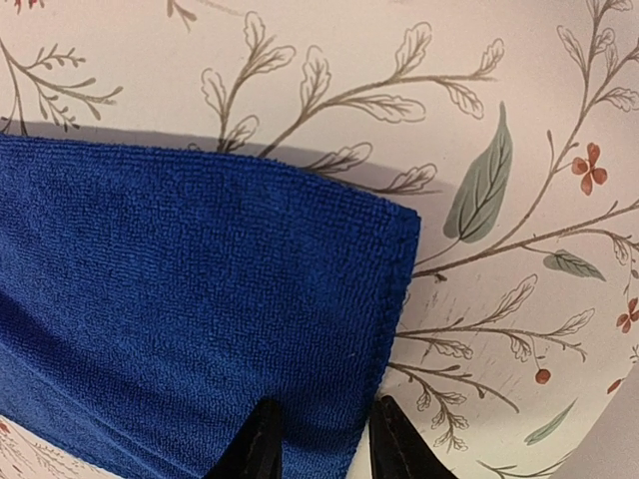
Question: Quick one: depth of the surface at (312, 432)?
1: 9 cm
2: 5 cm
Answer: 1: 9 cm

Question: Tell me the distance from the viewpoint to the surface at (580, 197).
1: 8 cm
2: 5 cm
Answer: 1: 8 cm

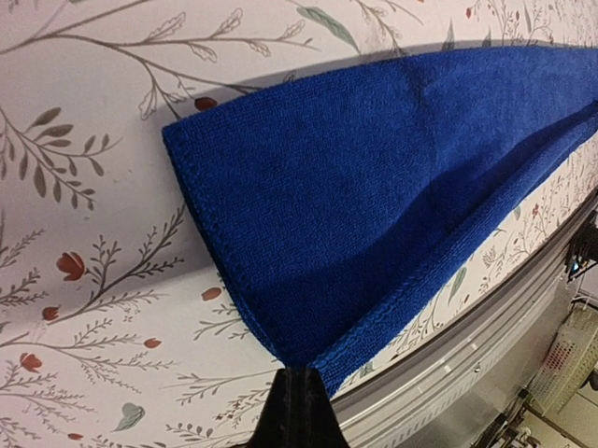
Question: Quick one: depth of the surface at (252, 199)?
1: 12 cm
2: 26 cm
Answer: 1: 12 cm

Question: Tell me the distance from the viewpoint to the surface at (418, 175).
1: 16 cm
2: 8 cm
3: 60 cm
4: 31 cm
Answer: 1: 16 cm

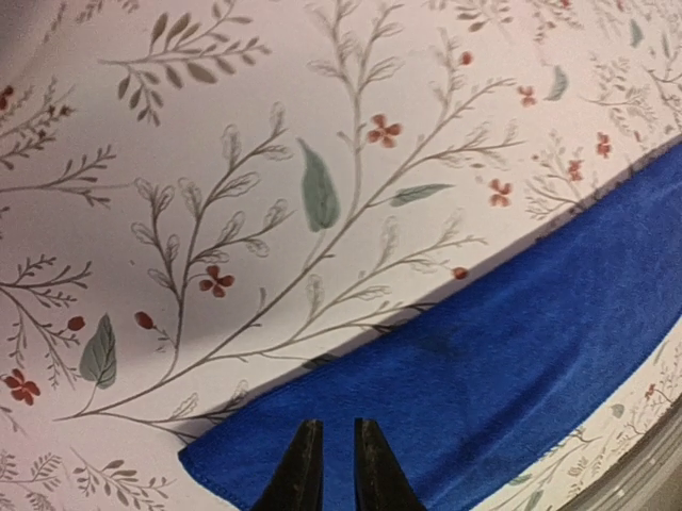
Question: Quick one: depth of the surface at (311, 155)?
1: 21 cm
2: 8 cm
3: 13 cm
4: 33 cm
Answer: 3: 13 cm

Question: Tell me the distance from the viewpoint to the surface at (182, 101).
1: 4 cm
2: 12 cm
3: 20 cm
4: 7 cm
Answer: 2: 12 cm

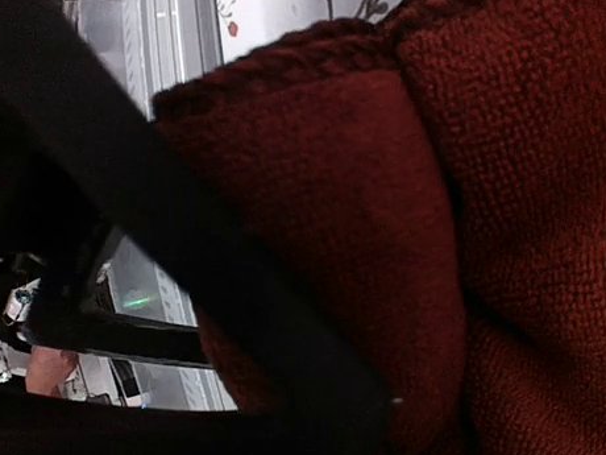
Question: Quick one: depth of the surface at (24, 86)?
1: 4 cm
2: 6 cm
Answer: 1: 4 cm

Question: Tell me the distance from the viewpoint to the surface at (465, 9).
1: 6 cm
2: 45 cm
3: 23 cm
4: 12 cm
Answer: 1: 6 cm

